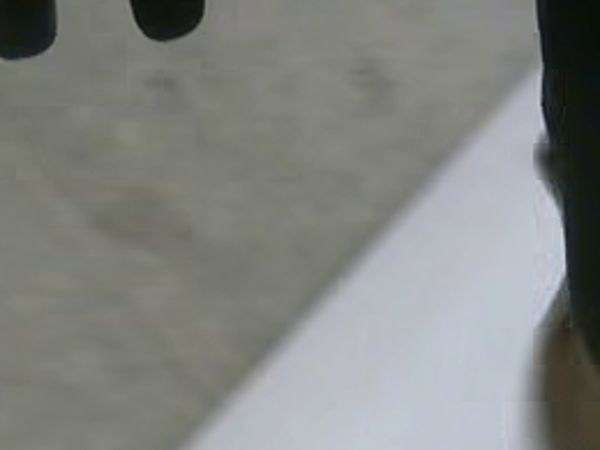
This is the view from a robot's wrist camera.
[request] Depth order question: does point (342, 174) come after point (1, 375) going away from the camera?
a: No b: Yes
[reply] b: Yes
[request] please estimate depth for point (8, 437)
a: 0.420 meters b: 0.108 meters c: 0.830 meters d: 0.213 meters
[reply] a: 0.420 meters
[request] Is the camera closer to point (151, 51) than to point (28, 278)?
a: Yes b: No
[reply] b: No
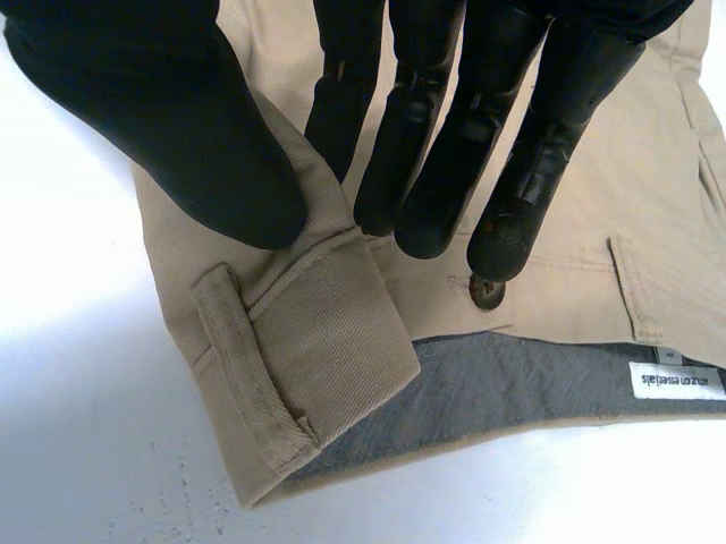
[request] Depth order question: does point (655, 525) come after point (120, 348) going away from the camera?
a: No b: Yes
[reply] b: Yes
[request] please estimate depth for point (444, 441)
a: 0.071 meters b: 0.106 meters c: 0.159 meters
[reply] c: 0.159 meters
